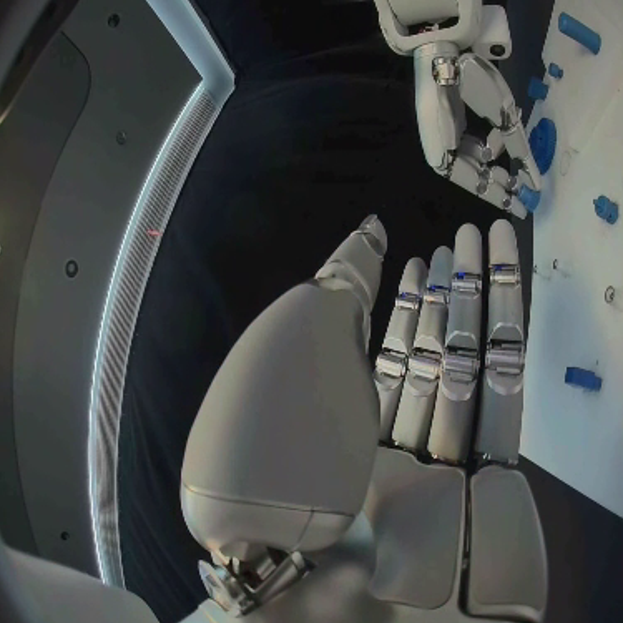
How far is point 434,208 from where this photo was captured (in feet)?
1.665

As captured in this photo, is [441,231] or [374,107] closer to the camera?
[441,231]

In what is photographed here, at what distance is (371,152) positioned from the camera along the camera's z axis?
638mm

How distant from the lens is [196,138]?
1179 mm

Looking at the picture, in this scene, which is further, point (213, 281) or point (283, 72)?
point (283, 72)

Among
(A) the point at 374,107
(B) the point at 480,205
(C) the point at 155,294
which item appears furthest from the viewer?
(C) the point at 155,294

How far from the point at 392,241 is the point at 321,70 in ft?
3.026

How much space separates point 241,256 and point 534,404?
0.819 m

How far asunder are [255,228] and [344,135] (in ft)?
1.352

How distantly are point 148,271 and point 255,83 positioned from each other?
1.111m

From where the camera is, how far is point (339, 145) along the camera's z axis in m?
0.702

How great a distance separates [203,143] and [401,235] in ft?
4.390

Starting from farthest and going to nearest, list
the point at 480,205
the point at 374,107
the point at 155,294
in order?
the point at 155,294 > the point at 374,107 > the point at 480,205

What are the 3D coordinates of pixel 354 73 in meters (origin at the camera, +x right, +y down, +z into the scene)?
(0.158, -0.852, 0.788)

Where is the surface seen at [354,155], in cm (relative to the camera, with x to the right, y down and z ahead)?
(12.9, -40.8, 66.3)

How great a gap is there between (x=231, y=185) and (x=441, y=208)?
2.765 feet

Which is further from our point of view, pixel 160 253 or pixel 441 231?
pixel 160 253

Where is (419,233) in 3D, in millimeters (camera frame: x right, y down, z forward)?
(267, -160, 513)

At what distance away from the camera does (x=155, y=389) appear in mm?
858

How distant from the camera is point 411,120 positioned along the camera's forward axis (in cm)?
60.3

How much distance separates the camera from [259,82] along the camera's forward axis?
115.2cm

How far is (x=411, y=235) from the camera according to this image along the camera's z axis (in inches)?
20.56

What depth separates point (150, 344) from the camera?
94.4cm
